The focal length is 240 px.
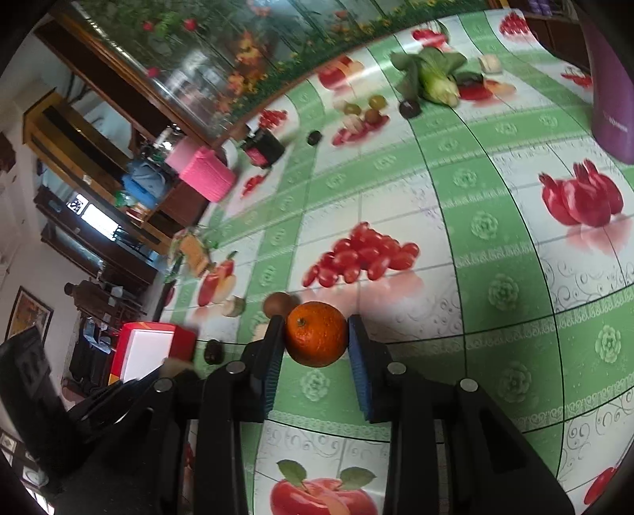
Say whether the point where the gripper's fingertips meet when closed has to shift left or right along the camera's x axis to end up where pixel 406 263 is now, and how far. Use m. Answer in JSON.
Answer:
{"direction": "right", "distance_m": 0.061}

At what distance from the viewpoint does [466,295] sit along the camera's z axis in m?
0.121

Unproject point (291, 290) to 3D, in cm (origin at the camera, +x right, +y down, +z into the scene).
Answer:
(-1.9, 2.5, 20.6)

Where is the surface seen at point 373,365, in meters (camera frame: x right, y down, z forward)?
(0.021, 0.037, 0.081)

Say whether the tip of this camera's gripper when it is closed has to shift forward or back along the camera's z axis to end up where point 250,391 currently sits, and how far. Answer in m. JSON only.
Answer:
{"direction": "back", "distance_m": 0.058}

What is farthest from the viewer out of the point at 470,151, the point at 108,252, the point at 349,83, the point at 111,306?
the point at 108,252

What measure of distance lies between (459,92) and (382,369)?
0.331 m

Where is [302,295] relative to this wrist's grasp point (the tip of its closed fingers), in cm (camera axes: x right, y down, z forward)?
(-1.1, -0.9, 6.6)

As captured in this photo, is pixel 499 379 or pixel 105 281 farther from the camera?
pixel 105 281

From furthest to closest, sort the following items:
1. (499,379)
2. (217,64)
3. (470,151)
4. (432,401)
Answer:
(217,64), (470,151), (499,379), (432,401)

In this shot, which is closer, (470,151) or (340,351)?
(340,351)

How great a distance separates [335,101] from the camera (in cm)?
38.3

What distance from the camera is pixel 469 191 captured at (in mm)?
151

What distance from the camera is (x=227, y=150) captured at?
1.800 ft

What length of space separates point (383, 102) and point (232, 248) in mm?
293

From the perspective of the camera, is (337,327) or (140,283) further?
(140,283)

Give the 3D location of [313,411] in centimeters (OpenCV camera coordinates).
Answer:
(0.0, 9.7, 13.7)

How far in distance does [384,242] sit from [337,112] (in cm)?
31.0

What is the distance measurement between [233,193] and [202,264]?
0.561 feet

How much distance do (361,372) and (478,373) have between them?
7.3cm

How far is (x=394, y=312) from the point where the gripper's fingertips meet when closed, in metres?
0.051

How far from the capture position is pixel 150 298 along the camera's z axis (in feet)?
9.292

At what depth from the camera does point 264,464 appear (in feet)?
0.417

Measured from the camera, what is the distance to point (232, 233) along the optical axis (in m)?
0.339

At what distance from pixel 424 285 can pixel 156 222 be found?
87.66 inches

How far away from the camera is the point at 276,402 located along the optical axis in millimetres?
156

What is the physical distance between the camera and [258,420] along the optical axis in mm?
66
